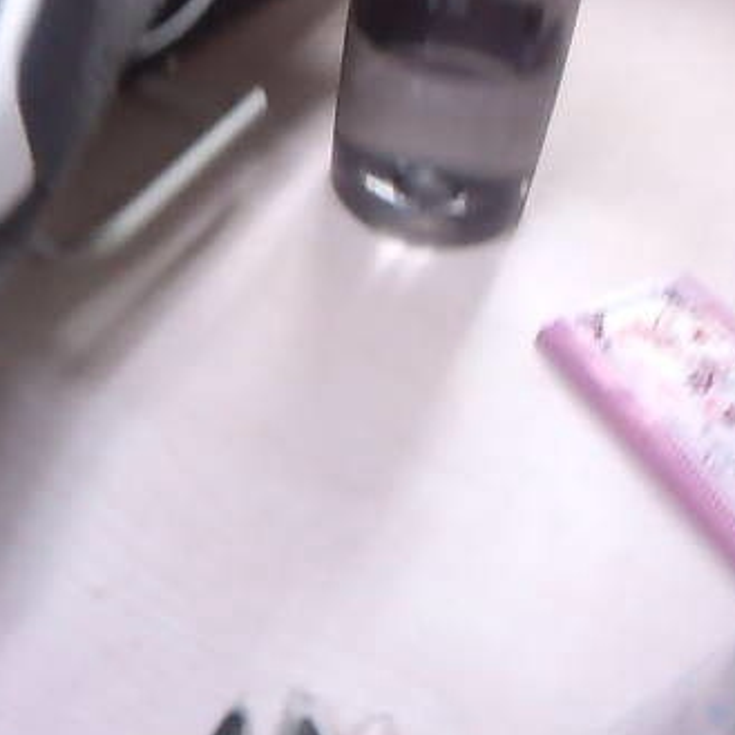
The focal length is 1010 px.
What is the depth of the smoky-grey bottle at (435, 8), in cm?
29.4
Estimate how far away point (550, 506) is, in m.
0.28
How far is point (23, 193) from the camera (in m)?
0.24
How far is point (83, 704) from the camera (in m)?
0.23
